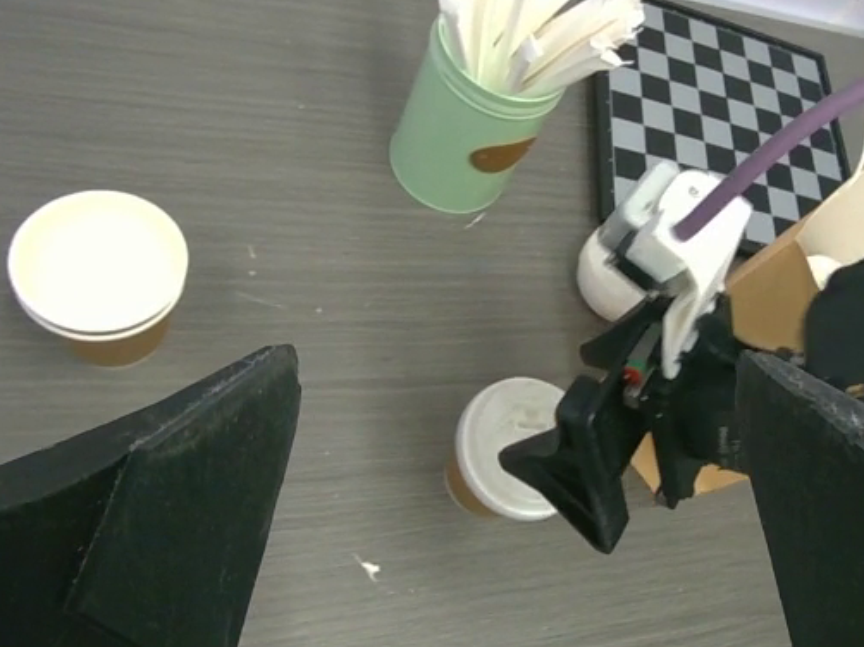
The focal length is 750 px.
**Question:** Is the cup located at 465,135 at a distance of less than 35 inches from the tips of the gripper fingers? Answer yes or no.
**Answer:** yes

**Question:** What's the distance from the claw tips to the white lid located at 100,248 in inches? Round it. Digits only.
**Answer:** 14

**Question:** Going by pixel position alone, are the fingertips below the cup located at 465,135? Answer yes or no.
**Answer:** yes

